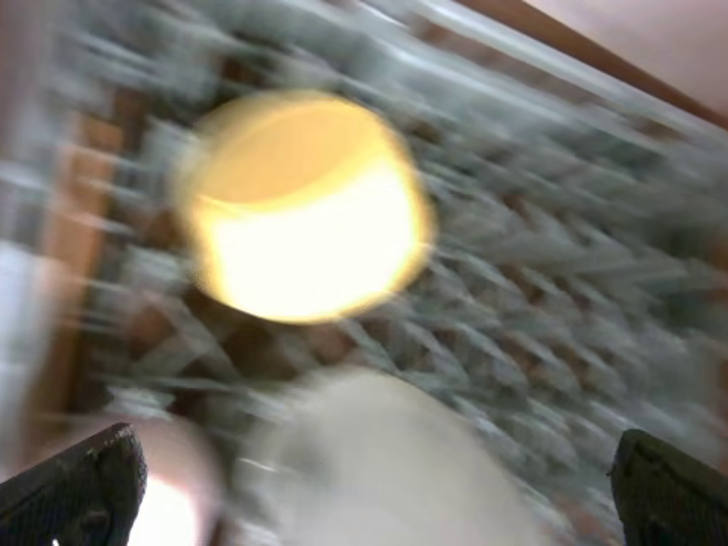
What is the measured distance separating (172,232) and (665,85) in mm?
513

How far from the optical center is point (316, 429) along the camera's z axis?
28.0cm

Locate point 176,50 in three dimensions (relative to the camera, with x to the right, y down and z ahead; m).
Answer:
(-0.107, -0.128, 0.284)

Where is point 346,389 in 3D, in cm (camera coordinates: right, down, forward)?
(-1.0, 6.9, 29.1)

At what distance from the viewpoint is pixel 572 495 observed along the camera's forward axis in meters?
0.36

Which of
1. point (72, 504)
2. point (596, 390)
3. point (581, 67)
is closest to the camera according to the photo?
point (72, 504)

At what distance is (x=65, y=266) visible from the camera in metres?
0.23

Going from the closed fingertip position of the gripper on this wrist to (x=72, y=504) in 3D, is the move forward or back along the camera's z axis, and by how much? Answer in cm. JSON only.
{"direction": "back", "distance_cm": 2.0}

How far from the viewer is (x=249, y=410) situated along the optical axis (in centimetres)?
28.0

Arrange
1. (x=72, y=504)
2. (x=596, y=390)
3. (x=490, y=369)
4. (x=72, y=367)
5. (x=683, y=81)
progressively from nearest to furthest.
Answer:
(x=72, y=504) < (x=72, y=367) < (x=490, y=369) < (x=596, y=390) < (x=683, y=81)

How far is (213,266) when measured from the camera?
22.0 cm

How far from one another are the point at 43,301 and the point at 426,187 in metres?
0.23

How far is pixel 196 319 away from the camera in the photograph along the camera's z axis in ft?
0.91

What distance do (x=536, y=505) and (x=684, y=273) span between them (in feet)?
0.72

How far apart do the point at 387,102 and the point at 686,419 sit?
33.5 centimetres

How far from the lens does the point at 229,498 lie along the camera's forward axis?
270 millimetres

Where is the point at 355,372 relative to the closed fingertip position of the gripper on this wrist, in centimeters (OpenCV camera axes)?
(-0.7, 2.6, 20.7)

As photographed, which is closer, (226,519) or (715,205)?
(226,519)

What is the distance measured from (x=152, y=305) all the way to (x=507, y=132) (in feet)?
0.84

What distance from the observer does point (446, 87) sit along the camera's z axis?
0.31 meters

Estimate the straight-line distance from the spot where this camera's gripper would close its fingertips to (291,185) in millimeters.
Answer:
139

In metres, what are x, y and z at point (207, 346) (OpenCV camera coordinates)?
(-0.088, 0.041, 0.277)

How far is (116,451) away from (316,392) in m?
0.21

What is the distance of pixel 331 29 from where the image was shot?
0.28 metres

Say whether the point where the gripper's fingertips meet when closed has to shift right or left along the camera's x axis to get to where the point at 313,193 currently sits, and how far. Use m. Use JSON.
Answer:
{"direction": "left", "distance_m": 0.023}

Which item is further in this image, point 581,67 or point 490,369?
point 490,369

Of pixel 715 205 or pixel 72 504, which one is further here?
pixel 715 205
